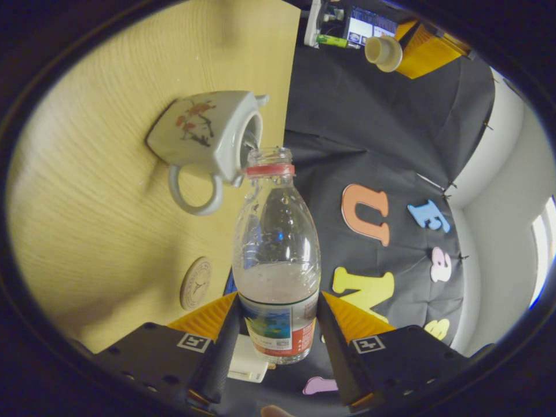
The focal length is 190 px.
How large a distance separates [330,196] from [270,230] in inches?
33.39

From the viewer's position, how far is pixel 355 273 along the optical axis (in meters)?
0.699

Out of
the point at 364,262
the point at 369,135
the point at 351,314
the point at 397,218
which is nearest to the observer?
the point at 351,314

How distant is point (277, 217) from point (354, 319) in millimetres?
85

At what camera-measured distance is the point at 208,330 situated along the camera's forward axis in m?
0.074

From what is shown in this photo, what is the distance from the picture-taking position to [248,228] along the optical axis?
0.342 feet

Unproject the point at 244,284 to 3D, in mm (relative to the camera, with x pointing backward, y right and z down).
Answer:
(-104, -21, 52)

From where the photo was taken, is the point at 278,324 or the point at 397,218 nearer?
the point at 278,324

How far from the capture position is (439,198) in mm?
1146

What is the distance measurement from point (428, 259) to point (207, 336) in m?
1.205

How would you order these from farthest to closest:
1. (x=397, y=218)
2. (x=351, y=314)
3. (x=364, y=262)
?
(x=397, y=218) → (x=364, y=262) → (x=351, y=314)

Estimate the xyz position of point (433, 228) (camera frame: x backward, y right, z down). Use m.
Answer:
(-0.929, 1.058, 0.146)

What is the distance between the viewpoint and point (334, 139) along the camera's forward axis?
44.49 inches

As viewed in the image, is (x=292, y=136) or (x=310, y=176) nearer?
(x=310, y=176)

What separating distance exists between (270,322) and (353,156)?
1.240 m

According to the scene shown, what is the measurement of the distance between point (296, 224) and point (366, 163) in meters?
1.228

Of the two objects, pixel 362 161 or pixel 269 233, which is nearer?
pixel 269 233

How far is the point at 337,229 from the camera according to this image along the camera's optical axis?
805 mm

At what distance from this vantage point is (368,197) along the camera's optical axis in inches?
37.19

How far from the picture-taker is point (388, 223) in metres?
0.876

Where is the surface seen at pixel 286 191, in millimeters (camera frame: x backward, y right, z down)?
(-110, 5, -12)

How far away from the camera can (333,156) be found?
1102mm

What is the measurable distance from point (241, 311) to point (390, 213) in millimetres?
1049
